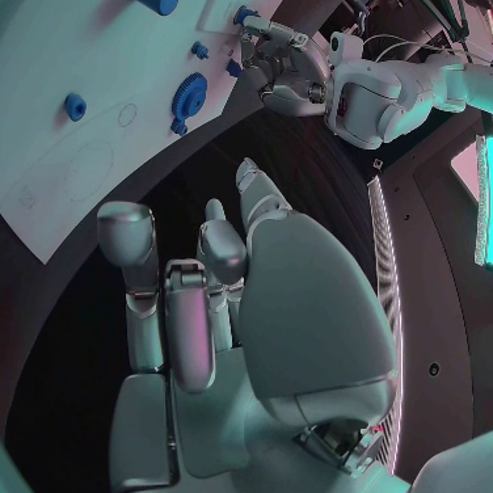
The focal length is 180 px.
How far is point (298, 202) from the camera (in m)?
0.998
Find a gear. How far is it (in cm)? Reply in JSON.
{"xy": [190, 95], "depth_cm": 19.2}
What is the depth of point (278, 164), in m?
1.007
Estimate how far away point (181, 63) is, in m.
0.152
